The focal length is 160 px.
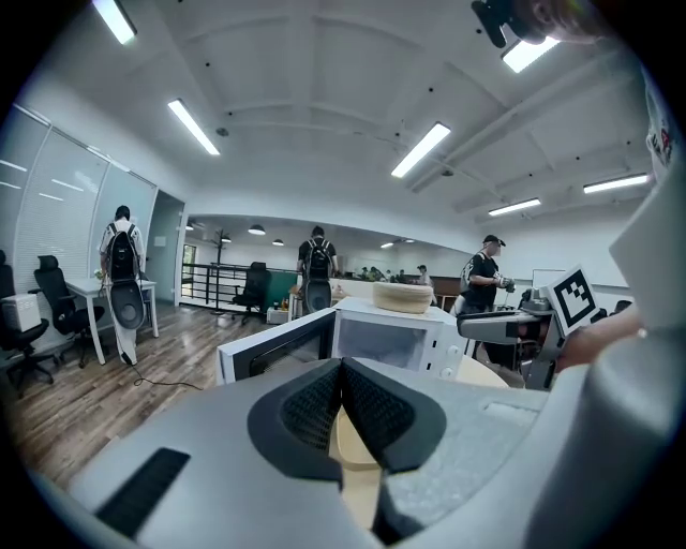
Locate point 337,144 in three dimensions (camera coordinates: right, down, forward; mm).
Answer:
(-98, -2707, 2796)

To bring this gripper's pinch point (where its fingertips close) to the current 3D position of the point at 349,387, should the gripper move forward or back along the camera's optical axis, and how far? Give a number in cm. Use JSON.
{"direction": "back", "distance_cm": 1.9}

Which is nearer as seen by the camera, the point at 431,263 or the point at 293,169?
the point at 293,169

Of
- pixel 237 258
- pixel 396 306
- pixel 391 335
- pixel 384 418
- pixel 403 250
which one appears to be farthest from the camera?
pixel 403 250

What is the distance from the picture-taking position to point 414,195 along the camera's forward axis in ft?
12.117

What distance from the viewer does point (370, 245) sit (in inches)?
186.13

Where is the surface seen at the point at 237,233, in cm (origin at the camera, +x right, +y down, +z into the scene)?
(-305.6, -125.4, 420.3)

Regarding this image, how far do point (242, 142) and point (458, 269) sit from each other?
6.787 metres

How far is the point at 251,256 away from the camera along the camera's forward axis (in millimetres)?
4316

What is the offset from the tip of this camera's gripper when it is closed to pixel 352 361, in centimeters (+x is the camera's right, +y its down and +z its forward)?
(-0.1, 0.3, -1.0)

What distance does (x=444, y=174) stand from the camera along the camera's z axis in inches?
82.83

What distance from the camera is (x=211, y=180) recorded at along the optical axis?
280.2cm

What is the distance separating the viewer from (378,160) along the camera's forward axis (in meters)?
3.113

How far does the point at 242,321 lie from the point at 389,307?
3.018 m

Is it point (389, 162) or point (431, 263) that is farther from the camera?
point (431, 263)

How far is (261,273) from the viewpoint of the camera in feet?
10.026

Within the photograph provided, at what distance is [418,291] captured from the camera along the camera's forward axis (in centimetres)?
51.6

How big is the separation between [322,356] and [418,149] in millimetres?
2523

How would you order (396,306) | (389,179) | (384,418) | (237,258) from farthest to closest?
(237,258) > (389,179) > (396,306) > (384,418)

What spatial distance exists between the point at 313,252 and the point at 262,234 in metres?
3.232

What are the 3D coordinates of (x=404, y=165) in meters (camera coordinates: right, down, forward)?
(0.951, -1.676, 2.098)

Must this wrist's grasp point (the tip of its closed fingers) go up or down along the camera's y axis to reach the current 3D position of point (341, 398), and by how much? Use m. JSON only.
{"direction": "down", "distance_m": 0.030}

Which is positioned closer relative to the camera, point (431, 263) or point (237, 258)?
point (237, 258)

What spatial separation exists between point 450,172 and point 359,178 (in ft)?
6.582

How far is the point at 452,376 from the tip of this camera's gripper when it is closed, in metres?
0.527

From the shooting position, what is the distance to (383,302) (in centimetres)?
56.4

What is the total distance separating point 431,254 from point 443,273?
782 millimetres
